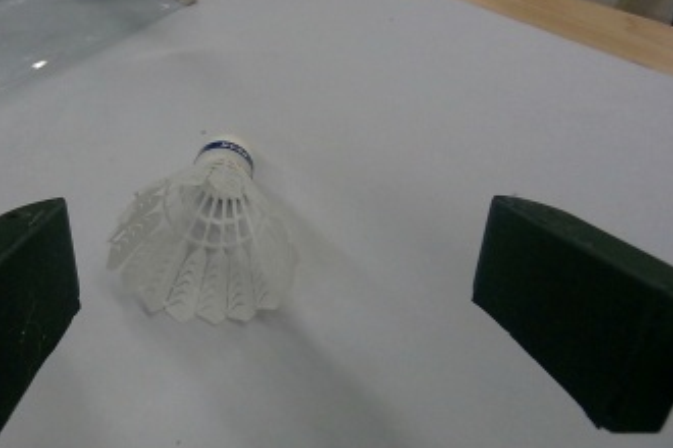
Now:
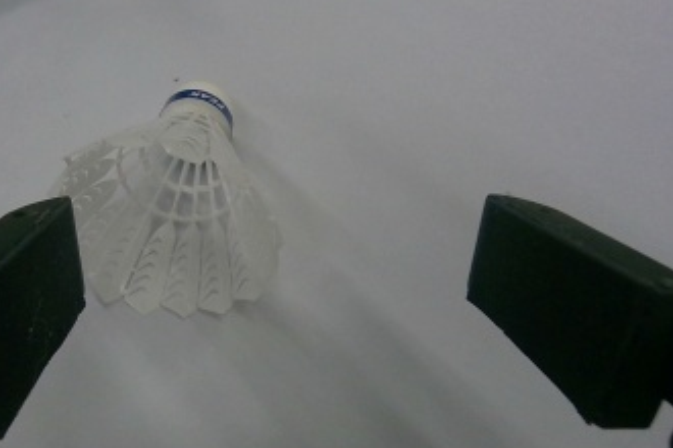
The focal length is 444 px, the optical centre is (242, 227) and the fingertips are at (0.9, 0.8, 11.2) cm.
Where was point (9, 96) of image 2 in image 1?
[62, 144]
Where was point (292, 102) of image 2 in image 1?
[304, 153]
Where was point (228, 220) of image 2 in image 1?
[250, 246]
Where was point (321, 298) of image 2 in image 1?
[330, 310]
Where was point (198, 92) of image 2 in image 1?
[227, 143]
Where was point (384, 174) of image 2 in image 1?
[383, 212]
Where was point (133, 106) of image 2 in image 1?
[168, 154]
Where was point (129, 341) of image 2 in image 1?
[170, 343]
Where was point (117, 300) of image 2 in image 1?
[159, 310]
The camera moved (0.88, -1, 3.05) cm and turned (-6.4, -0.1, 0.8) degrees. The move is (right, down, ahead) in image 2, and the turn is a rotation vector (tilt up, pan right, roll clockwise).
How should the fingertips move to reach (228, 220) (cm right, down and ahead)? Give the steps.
Same point in image 1: (250, 246)
Lens distortion: small
With the camera's turn undone = (250, 246) rotated by (6.4, 0.1, -0.8) degrees = (251, 196)
Shift in y = 196 - 220 = -24 px
Pixels from centre = 196 - 227 = -31 px
Depth = (focal length * move down - pixels from centre * move ahead) / shift = (444 * (-1) - (-31) * 3.05) / (-24) = (-444 - (-94.55)) / (-24) = -349.45 / (-24) = 14.6 cm
Right of the camera = (x - centre x) * depth / focal length = (228 - 242) * 14.6 / 444 = -0.5 cm
Down from the camera = (y - centre y) * depth / focal length = (220 - 227) * 14.6 / 444 = -0.2 cm
Offset = (right, down, depth) - fingertips = (-0.5, -0.2, 14.6) - (0.9, 0.8, 11.2) = (-1.4, -1.0, 3.4) cm
Between the fingers? no
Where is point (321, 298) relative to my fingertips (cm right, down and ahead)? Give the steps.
Same point in image 1: (330, 310)
Lens distortion: small
With the camera's turn undone = (330, 310) rotated by (6.4, 0.1, -0.8) degrees = (330, 258)
Shift in y = 258 - 298 = -40 px
Pixels from centre = 258 - 227 = 31 px
Depth = (focal length * move down - pixels from centre * move ahead) / shift = (444 * (-1) - 31 * 3.05) / (-40) = (-444 - 94.55) / (-40) = -538.55 / (-40) = 13.5 cm
Right of the camera = (x - centre x) * depth / focal length = (321 - 242) * 13.5 / 444 = 2.4 cm
Down from the camera = (y - centre y) * depth / focal length = (298 - 227) * 13.5 / 444 = 2.2 cm
Offset = (right, down, depth) - fingertips = (2.4, 2.2, 13.5) - (0.9, 0.8, 11.2) = (1.5, 1.4, 2.3) cm
Between the fingers? no
